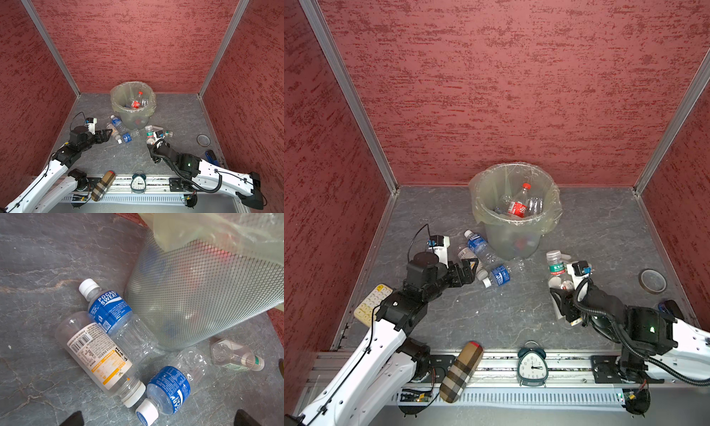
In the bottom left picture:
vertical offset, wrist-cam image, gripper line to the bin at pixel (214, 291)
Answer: 4.5cm up
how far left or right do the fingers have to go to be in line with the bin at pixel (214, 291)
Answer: 7.0cm to the right
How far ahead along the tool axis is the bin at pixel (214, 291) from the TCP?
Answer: roughly 12.6cm
